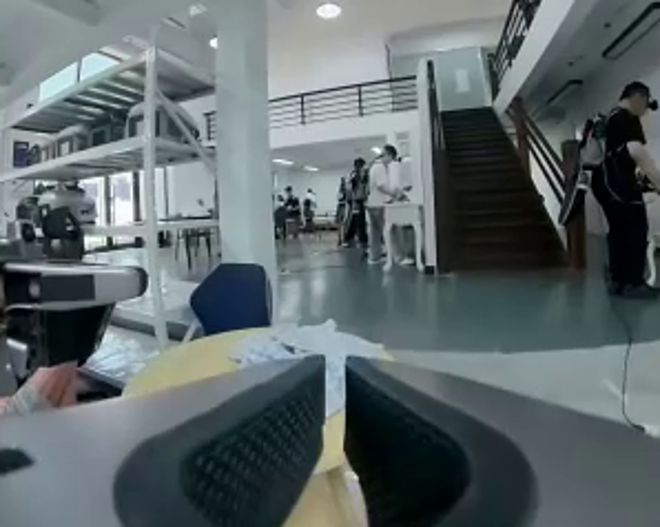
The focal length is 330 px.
**Question:** I'm trying to figure out if point (87, 109) or point (315, 38) is closer to the camera. Which? Format: JSON
**Answer:** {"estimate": "point (87, 109)"}

**Question:** Estimate depth: point (390, 337). I need it in cm. Format: JSON
**Answer:** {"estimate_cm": 208}

**Question:** Give the depth of point (346, 60) relative to the camera. I need it in cm. Format: JSON
**Answer:** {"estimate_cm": 704}

